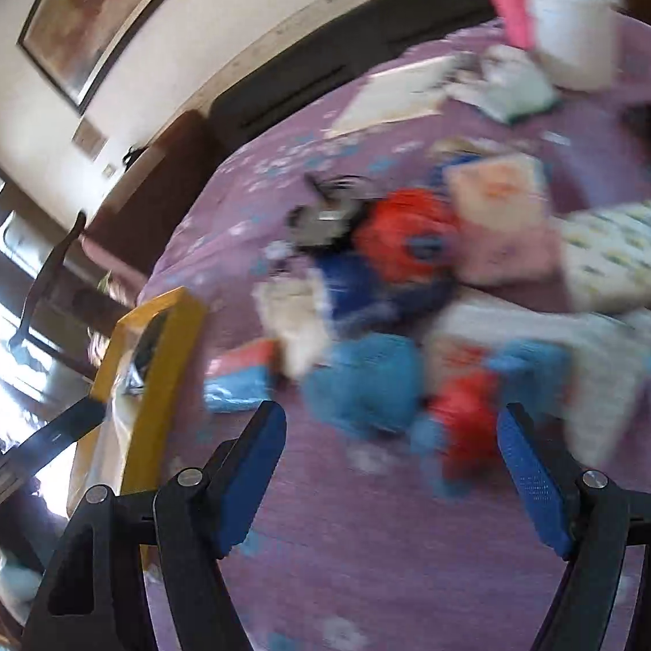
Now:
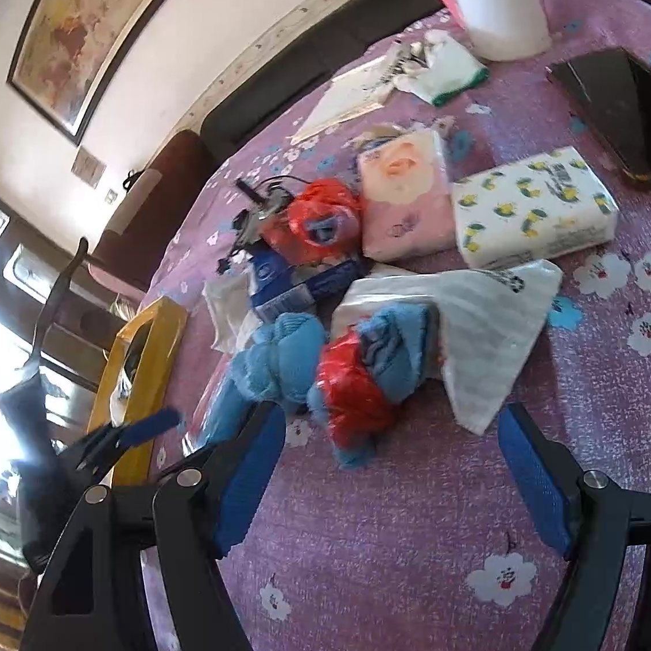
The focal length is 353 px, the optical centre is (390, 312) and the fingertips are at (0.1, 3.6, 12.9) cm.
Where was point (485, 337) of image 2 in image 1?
[606, 380]
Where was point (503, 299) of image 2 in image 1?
[620, 345]
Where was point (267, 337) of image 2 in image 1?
[353, 357]
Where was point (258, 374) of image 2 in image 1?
[347, 399]
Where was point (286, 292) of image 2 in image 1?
[368, 307]
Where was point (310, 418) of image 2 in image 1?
[397, 447]
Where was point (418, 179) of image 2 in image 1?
[518, 208]
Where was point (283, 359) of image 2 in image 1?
[380, 385]
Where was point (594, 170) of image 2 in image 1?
out of view
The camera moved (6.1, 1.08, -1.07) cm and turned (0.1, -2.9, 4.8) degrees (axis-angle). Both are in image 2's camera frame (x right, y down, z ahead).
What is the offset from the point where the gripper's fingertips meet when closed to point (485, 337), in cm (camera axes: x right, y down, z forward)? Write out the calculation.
In image 1: (606, 380)
Lens distortion: too large to triangulate
Estimated depth ≈ 12.8 cm
Right of the camera = (x - centre x) × depth / focal length = (485 - 390) × 12.8 / 353 = 3.4 cm
Down from the camera = (y - centre y) × depth / focal length = (337 - 312) × 12.8 / 353 = 0.9 cm
Offset = (right, down, depth) - fingertips = (3.4, 0.9, 12.8) - (0.1, 3.6, 12.9) = (3.3, -2.7, -0.1) cm
Would closing now pinch that exact spot? no
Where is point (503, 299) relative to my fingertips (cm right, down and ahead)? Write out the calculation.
In image 1: (620, 345)
Lens distortion: too large to triangulate
Estimated depth ≈ 12.9 cm
Right of the camera ≈ 4.3 cm
Down from the camera ≈ -0.5 cm
Offset = (right, down, depth) - fingertips = (4.3, -0.5, 12.9) - (0.1, 3.6, 12.9) = (4.2, -4.1, 0.0) cm
Would closing now pinch that exact spot? no
